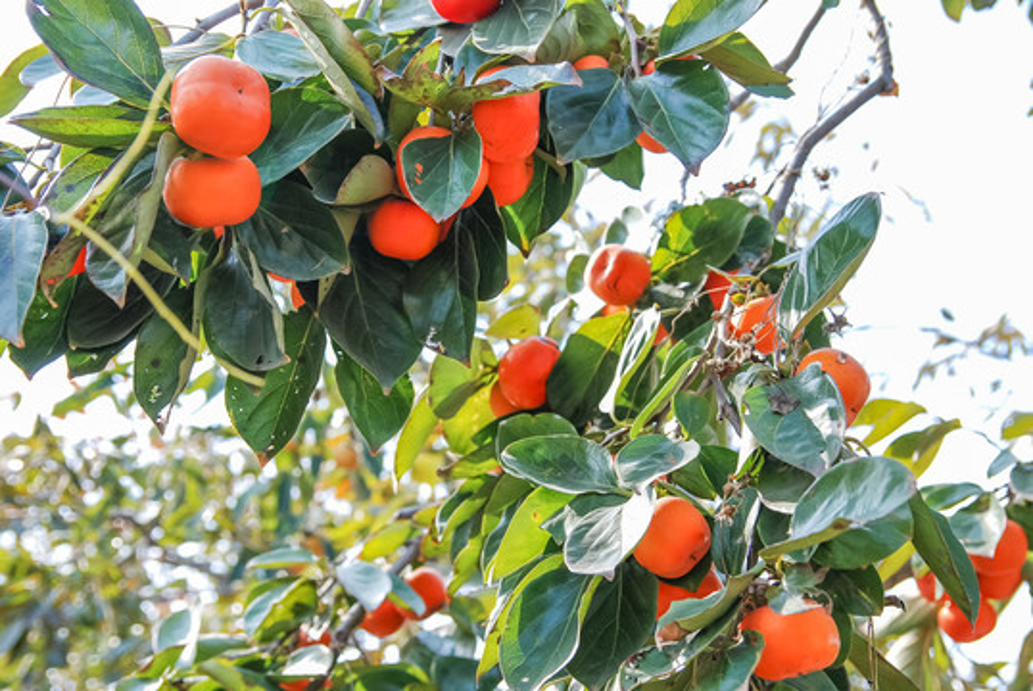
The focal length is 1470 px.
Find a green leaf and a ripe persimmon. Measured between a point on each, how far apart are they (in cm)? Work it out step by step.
Green leaf: pixel (89, 125), depth ≈ 101.0 cm
Ripe persimmon: pixel (221, 106), depth ≈ 97.9 cm
Offset in the image plane ≈ 9.8 cm
Depth offset = 101.0 - 97.9 = 3.1 cm
Total distance = √(offset in the image plane² + depth offset²) = √(9.8² + 3.1²) = 10.3 cm
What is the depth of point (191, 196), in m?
0.993
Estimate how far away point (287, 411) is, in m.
1.224
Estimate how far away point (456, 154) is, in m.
1.070
